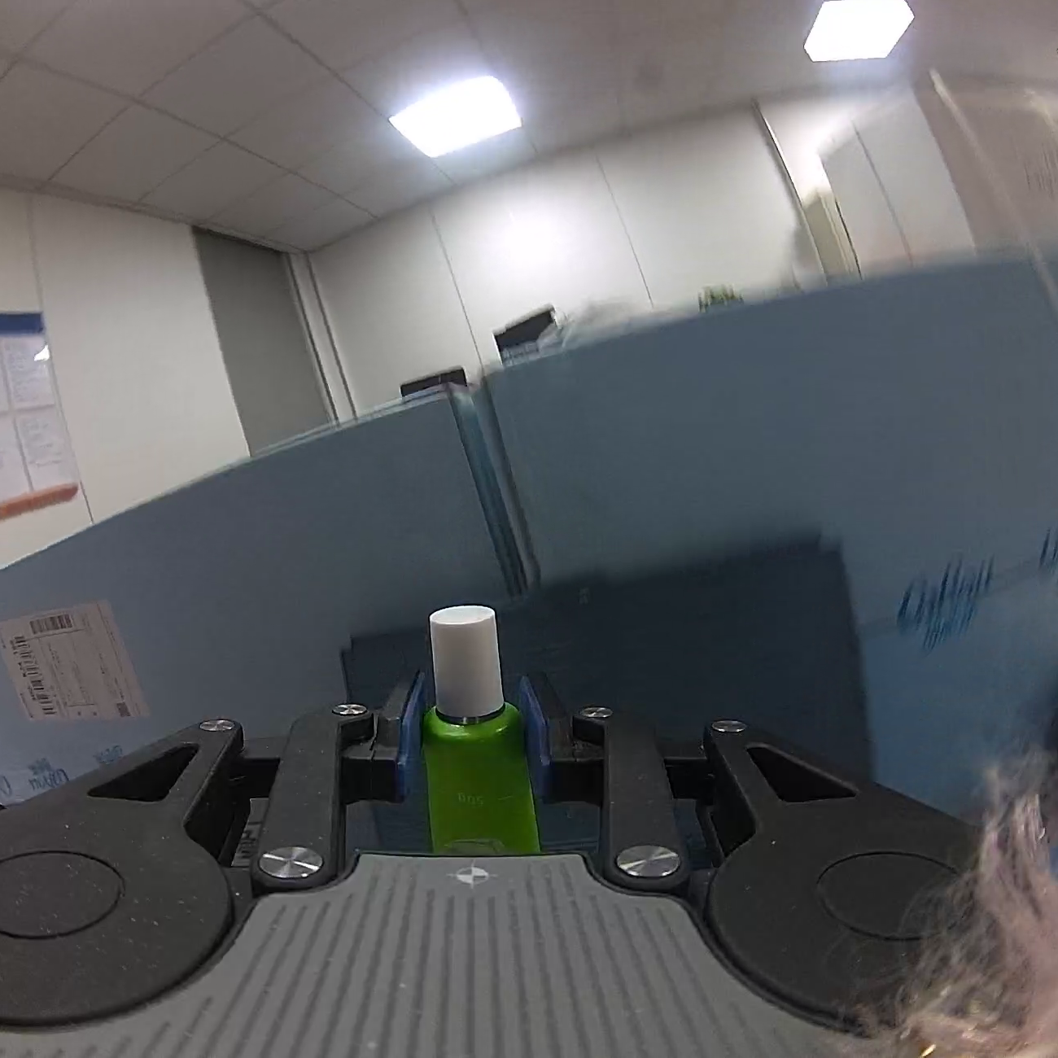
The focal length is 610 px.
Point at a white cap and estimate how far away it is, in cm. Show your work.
Pixel: (465, 663)
Edge pixels: (433, 667), (500, 660)
Span in the image = √((500 − 433)² + (667 − 660)²) = 67 px
Physical span ≈ 1.4 cm
Distance = focal length × physical span ÷ span in the image = 610 × 1.4 ÷ 67 = 12.7 cm
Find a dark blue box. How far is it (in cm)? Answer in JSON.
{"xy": [694, 636], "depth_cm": 20.5}
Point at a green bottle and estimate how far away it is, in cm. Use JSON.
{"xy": [479, 784], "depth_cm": 11.3}
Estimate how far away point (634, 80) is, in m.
2.595
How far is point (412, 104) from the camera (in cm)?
246.4
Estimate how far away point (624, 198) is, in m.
3.342
